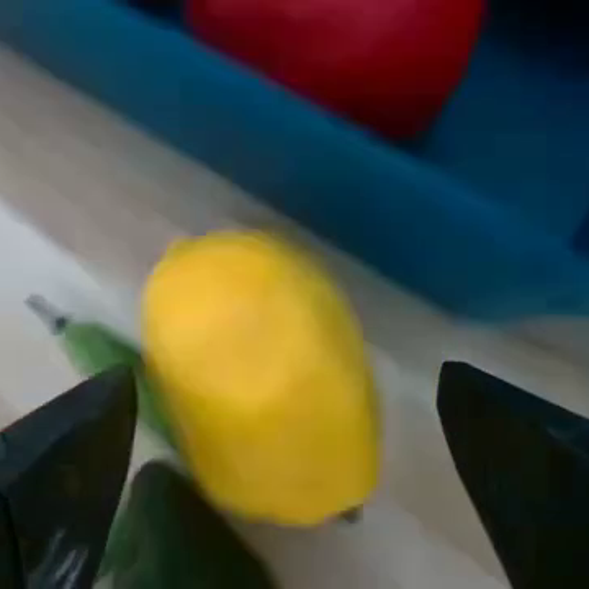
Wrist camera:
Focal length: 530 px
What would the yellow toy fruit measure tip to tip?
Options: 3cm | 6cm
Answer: 6cm
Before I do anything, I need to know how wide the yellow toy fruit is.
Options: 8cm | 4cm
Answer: 4cm
